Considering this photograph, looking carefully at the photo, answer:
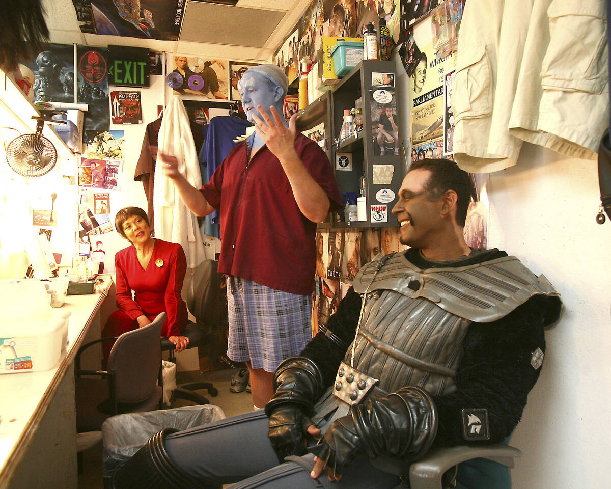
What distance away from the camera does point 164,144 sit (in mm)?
3801

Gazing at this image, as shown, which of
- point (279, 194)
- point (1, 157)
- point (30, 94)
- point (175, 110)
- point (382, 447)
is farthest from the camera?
point (175, 110)

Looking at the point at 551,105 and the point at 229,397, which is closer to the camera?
the point at 551,105

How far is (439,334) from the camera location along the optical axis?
1185mm

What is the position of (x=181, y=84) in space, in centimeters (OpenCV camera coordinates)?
(-115, -148, 409)

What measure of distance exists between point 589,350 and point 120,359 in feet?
5.63

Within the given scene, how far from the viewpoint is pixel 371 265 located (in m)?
1.51

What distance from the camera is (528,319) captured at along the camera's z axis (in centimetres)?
112

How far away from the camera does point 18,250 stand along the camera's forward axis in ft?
9.10

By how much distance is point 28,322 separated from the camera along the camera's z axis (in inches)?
50.2

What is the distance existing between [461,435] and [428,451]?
0.08 m

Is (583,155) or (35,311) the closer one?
(583,155)

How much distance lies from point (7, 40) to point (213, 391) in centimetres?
304

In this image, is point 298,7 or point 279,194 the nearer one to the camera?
point 279,194

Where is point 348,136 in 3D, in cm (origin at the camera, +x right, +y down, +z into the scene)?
(22, -55, 225)

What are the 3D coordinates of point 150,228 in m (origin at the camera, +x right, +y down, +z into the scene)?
(-1.35, -0.14, 3.84)

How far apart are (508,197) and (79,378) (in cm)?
227

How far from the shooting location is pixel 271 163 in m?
1.88

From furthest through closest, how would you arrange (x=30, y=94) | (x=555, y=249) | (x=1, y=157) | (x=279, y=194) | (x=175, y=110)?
(x=175, y=110), (x=1, y=157), (x=30, y=94), (x=279, y=194), (x=555, y=249)

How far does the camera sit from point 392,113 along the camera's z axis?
2.01 metres

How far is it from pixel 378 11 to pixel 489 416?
6.63 ft

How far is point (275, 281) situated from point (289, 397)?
0.63m

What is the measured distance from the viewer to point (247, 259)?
1866 millimetres
